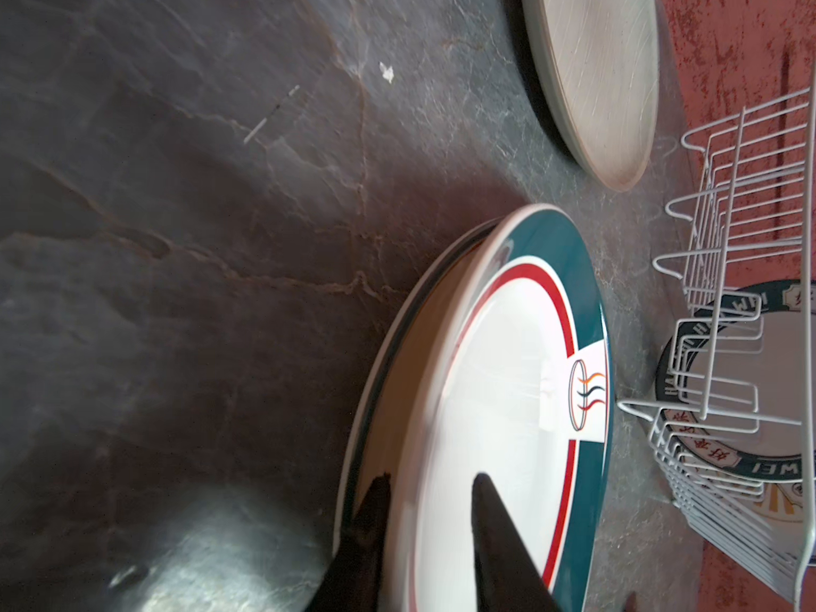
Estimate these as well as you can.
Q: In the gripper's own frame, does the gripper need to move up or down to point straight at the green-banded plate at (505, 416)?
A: down
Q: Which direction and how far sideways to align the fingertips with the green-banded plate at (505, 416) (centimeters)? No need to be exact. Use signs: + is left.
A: -3
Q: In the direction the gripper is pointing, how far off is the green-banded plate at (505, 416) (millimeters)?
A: 63
